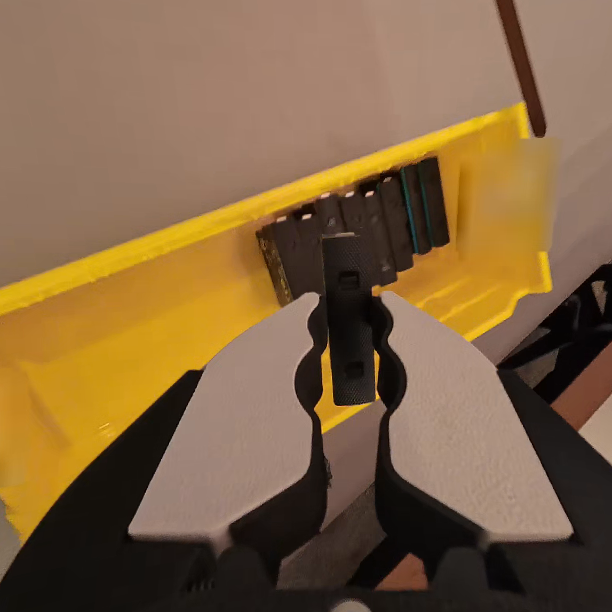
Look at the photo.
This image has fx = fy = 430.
Question: Estimate how far the black battery at x=347, y=325 lies from the yellow bin at x=150, y=313 in the physical scene. Report lengths in mm. No need to be exact.
Answer: 155

Question: What's the 3D distance the point at x=313, y=164 to the point at x=391, y=97 (mm)? No need to be exact.
Answer: 76

Question: For the yellow bin at x=150, y=313 and the black battery at x=347, y=325, which is farther from the camera?
Answer: yellow bin

Question: Find out if the point at x=391, y=97 is farther than 190 mm from the camera
Answer: Yes.

Question: Camera distance of the point at x=261, y=430 (mm)? No need to be exact.
Answer: 80

Question: Tell me how far into the scene the point at x=138, y=526 sits, measured from the camera. Report lengths in mm. No need to be exact.
Answer: 65

Question: Depth reading at the point at x=188, y=442 (mm)? No need to be exact.
Answer: 79

Question: I want to know how far the point at x=350, y=39 is from the point at x=138, y=526. Report lengths in mm. No need to be exact.
Answer: 301

